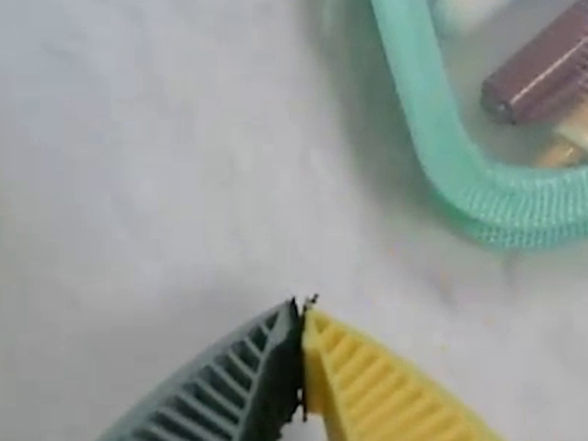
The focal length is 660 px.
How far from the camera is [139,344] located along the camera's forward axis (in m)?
0.15

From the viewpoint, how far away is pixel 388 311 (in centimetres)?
14.4

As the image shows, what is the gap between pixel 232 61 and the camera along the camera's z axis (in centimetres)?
15.5

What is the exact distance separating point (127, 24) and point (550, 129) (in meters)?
0.10

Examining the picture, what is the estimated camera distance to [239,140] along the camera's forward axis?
0.15 m

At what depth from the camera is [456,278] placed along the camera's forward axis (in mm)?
142

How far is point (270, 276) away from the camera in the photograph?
0.15 metres

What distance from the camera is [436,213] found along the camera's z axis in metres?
0.14

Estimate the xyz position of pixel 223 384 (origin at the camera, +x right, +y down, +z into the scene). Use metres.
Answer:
(-0.011, 0.025, 0.104)

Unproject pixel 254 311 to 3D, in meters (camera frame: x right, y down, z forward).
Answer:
(-0.009, 0.020, 0.149)

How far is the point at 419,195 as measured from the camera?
14.5cm

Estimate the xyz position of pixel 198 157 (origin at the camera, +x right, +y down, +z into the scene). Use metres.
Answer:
(-0.022, -0.015, 0.154)

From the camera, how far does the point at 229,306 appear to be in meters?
0.15

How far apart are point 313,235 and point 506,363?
5.0 centimetres

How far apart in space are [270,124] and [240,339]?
0.06 meters

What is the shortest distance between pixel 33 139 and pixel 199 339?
0.06 metres

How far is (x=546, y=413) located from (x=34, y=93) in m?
0.14
